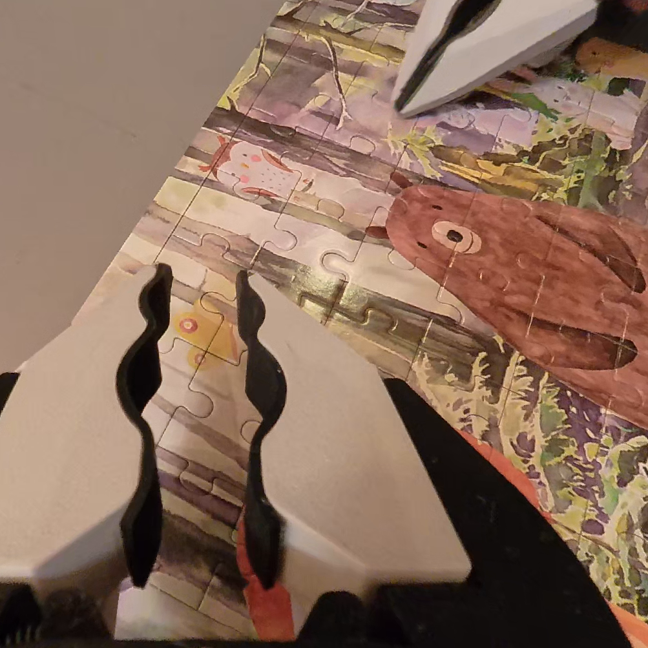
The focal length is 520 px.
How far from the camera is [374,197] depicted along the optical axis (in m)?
0.208

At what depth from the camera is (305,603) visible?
7.5 centimetres

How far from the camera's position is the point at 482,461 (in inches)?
3.38

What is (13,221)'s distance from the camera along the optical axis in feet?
0.545

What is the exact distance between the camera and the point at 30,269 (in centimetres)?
16.1

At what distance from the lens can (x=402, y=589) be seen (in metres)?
0.066

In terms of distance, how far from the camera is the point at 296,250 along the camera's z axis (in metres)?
0.190

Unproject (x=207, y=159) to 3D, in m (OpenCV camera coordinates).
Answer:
(-0.047, -0.063, 0.196)

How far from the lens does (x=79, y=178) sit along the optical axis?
0.180m

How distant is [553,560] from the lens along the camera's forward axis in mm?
73
